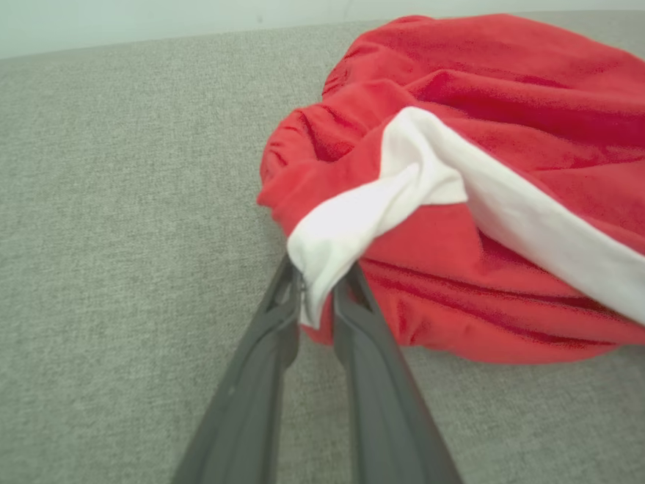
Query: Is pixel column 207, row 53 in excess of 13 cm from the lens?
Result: yes
